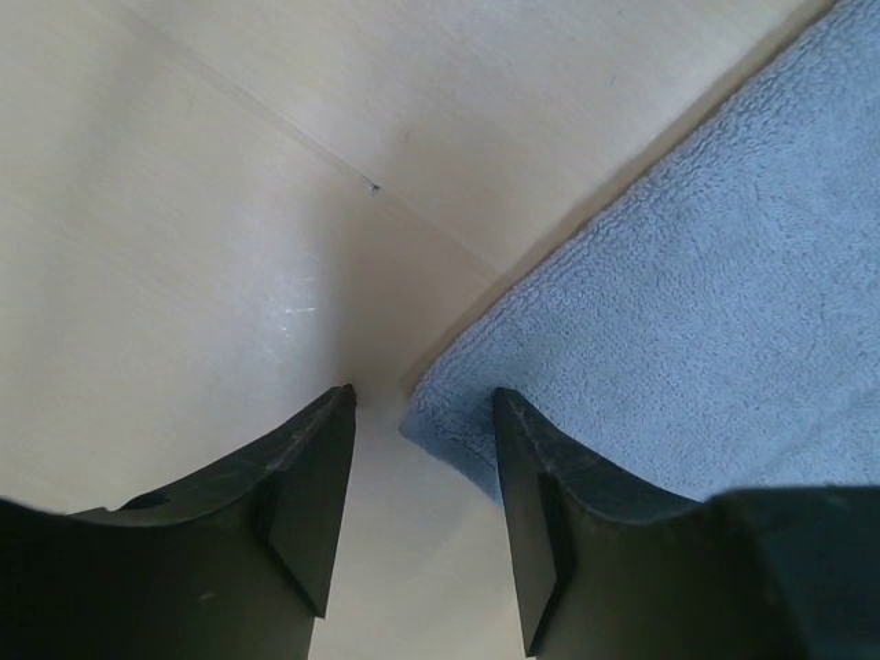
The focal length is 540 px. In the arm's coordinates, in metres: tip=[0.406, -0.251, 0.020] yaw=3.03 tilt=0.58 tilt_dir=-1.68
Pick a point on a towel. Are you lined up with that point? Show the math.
Towel: at (688, 303)
Going straight down, the gripper lands at: (423, 391)
Error right in the picture ≈ 0.072 m
Error up in the picture ≈ 0.025 m
Picture right, in the arm's axes = (cos(yaw), sin(yaw)) = (cos(3.03), sin(3.03)) = (-0.994, 0.111)
Picture up, in the arm's axes = (-sin(yaw), cos(yaw)) = (-0.111, -0.994)
Move = error right * picture right + error up * picture up = 0.072 * (-0.994, 0.111) + 0.025 * (-0.111, -0.994) = (-0.074, -0.017) m
Target = tip + move = (0.406, -0.251) + (-0.074, -0.017) = (0.332, -0.268) m
Distance to move = sqrt((-0.074)^2 + (-0.017)^2) = 0.076 m
Lined up (within 0.02 m)? 0.076 >= 0.02, so no
